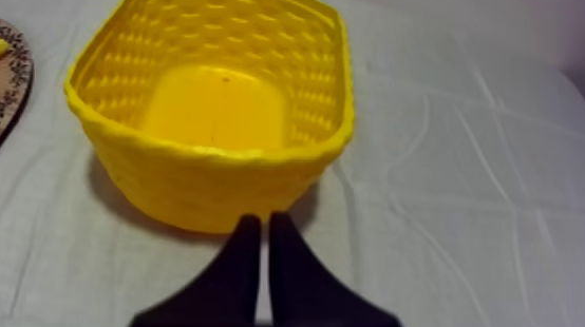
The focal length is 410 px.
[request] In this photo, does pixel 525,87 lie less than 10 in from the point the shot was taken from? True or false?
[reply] false
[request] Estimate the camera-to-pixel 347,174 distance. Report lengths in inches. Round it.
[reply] 14 in
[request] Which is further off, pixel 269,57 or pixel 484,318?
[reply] pixel 269,57
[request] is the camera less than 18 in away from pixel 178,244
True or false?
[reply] true
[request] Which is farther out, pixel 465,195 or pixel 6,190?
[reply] pixel 465,195
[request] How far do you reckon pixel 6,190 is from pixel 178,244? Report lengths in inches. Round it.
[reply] 6 in
